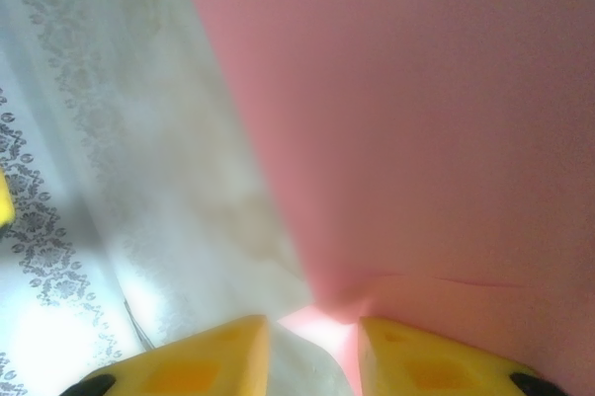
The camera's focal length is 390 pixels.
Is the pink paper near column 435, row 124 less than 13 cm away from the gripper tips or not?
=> Yes.
